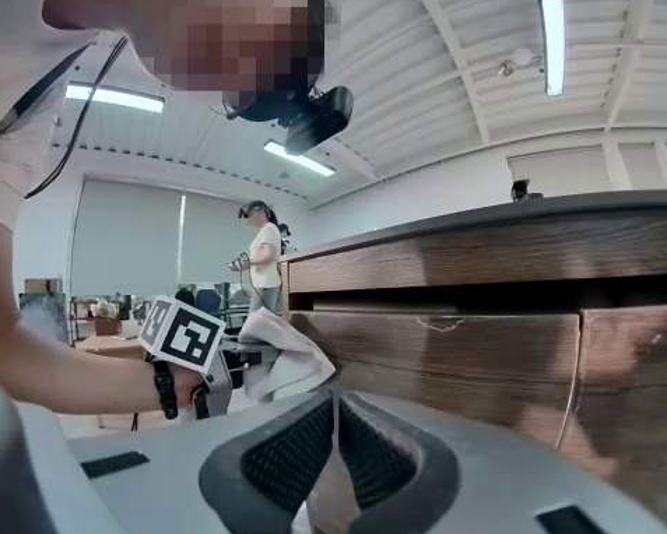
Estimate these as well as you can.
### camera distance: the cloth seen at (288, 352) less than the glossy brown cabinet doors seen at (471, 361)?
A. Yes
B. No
B

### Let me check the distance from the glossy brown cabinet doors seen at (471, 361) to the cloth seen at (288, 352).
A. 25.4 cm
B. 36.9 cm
A

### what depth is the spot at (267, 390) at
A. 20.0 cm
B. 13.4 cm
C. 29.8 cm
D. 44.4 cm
C

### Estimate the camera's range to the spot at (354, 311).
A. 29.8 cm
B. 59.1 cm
A

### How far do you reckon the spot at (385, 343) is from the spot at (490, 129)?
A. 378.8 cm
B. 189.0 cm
A

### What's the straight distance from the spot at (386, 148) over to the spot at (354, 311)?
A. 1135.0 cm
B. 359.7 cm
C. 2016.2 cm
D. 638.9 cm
B

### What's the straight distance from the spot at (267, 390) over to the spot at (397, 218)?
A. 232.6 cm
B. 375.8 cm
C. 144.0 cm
B

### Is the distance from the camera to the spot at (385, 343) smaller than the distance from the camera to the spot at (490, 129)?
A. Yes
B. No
A

